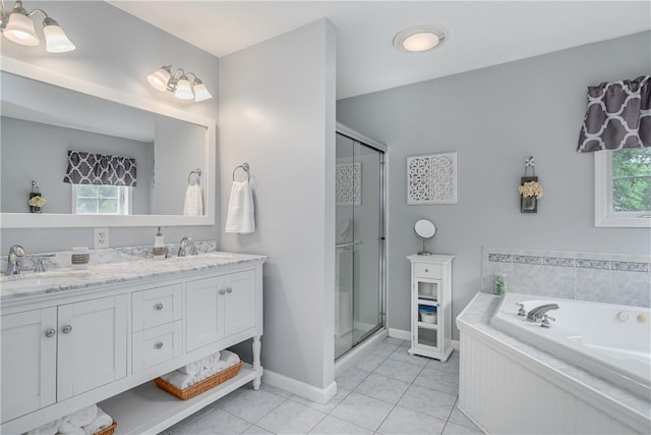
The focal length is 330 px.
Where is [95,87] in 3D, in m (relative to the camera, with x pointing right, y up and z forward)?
(-1.38, 0.78, 1.96)

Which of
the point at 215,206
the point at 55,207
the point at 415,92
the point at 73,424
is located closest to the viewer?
the point at 73,424

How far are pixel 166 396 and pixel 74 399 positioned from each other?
0.63 metres

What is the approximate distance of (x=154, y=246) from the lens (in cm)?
219

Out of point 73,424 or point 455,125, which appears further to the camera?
point 455,125

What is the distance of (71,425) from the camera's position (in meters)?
1.45

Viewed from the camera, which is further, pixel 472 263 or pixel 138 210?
pixel 472 263

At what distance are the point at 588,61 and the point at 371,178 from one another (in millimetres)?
1888

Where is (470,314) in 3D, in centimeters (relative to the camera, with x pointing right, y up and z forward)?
(99, -66, 224)

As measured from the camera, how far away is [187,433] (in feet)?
6.01

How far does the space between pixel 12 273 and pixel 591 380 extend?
2615 mm

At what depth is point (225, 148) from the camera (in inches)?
105

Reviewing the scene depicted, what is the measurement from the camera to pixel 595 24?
88.8 inches

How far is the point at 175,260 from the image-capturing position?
2.12 meters

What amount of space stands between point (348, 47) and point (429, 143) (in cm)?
118

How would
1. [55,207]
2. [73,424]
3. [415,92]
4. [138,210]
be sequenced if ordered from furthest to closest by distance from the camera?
[415,92], [138,210], [55,207], [73,424]

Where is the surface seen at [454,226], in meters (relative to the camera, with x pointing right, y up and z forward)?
(1.19, -0.08, 3.02)

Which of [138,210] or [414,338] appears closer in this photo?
[138,210]

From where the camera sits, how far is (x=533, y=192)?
262 centimetres

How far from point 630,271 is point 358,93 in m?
2.76

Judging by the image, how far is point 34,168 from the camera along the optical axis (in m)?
1.70

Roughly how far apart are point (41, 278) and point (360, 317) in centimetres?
232

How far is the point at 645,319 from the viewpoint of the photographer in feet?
7.02
